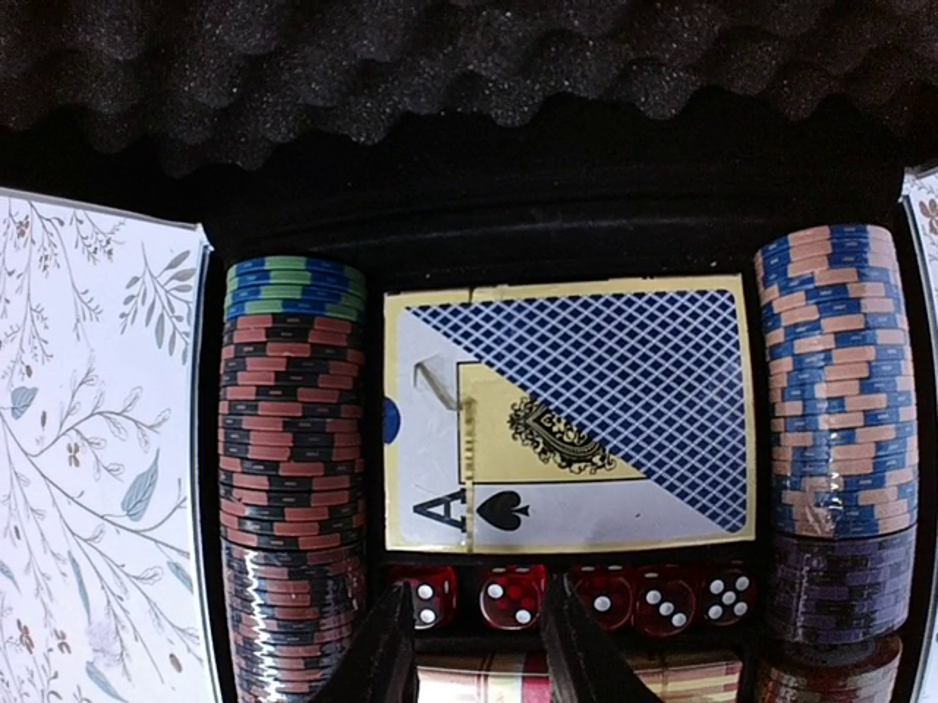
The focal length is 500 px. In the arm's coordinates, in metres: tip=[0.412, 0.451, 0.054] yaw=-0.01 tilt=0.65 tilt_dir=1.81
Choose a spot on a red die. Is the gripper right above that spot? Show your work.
Red die: pixel (509, 592)
Where the gripper would land: (494, 575)
Gap right in the image ≈ 0.004 m
Gap up in the image ≈ -0.005 m
Image right, in the arm's axes = (cos(yaw), sin(yaw)) = (cos(-0.01), sin(-0.01)) = (1.000, -0.010)
Image up, in the arm's axes = (-sin(yaw), cos(yaw)) = (0.010, 1.000)
Move = gap right · image right + gap up · image up = 0.004 · (1.000, -0.010) + (-0.005) · (0.010, 1.000) = (0.004, -0.005) m
Target = tip + move = (0.412, 0.451) + (0.004, -0.005) = (0.416, 0.446) m
Distance to move = √(0.004² + (-0.005)²) = 0.006 m
Lined up (within 0.02 m)? 0.006 < 0.02, so yes
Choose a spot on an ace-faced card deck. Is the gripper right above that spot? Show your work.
Ace-faced card deck: pixel (567, 416)
Where the gripper would land: (494, 575)
Gap right in the image ≈ 0.020 m
Gap up in the image ≈ 0.039 m
Image right, in the arm's axes = (cos(yaw), sin(yaw)) = (cos(-0.01), sin(-0.01)) = (1.000, -0.010)
Image up, in the arm's axes = (-sin(yaw), cos(yaw)) = (0.010, 1.000)
Move = gap right · image right + gap up · image up = 0.020 · (1.000, -0.010) + 0.039 · (0.010, 1.000) = (0.020, 0.039) m
Target = tip + move = (0.412, 0.451) + (0.020, 0.039) = (0.432, 0.490) m
Distance to move = √(0.020² + 0.039²) = 0.044 m
Lined up (within 0.02 m)? 0.044 ≥ 0.02, so no
